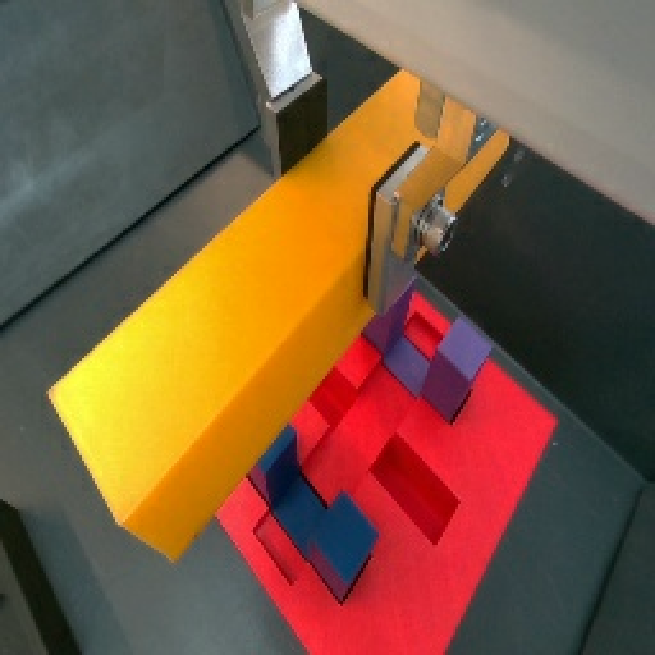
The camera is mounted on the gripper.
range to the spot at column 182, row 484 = 3.8 inches.
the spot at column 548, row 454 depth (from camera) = 14.6 inches.
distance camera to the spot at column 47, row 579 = 12.5 inches.
